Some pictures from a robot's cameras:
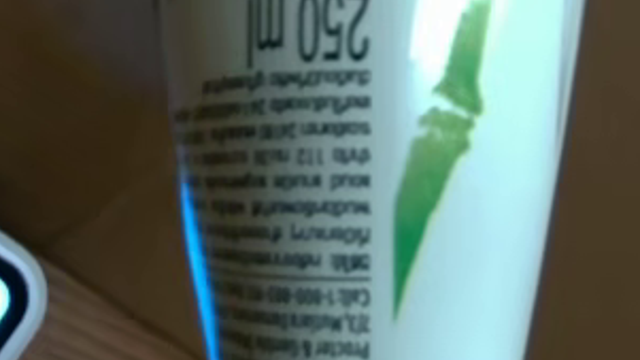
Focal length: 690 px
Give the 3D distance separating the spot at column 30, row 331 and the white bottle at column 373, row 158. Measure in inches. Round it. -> 9 inches
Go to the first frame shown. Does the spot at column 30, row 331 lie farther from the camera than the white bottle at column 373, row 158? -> yes
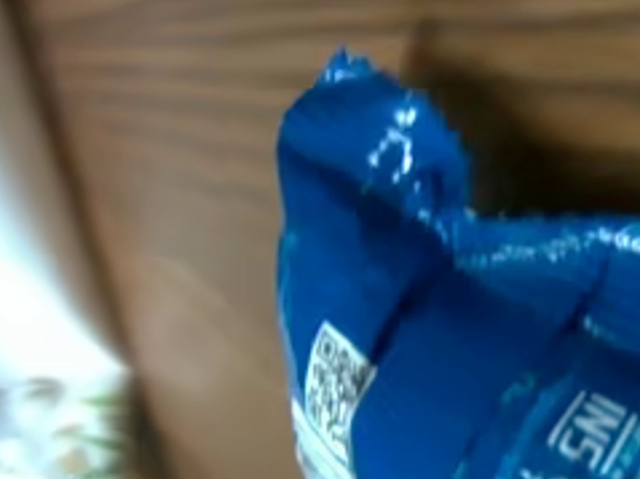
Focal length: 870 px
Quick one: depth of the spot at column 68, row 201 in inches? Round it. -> 10 inches
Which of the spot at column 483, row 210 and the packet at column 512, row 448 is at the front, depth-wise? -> the packet at column 512, row 448
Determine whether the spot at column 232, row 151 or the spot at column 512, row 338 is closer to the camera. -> the spot at column 512, row 338
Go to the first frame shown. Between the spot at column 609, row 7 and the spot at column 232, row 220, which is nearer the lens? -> the spot at column 232, row 220
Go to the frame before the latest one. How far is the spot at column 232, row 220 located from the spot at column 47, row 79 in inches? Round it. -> 10 inches
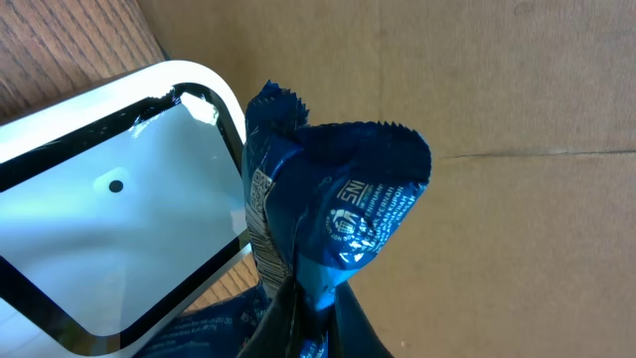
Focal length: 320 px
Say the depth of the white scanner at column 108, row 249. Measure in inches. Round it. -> 4 inches
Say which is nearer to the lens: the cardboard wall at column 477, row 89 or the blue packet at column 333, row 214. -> the blue packet
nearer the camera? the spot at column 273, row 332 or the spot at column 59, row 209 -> the spot at column 273, row 332
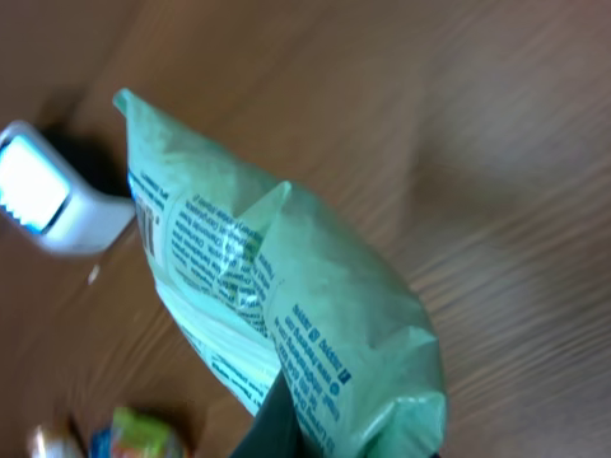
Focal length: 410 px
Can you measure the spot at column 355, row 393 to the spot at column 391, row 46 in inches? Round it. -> 11 inches
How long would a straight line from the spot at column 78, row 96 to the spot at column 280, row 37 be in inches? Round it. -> 11 inches
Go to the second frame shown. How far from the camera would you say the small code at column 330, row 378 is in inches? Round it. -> 3 inches
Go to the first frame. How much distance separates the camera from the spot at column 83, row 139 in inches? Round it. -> 12 inches
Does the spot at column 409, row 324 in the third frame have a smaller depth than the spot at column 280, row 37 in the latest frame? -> yes
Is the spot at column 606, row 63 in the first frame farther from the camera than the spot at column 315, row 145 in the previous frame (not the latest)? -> yes
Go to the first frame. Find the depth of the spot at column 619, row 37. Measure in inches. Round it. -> 8 inches
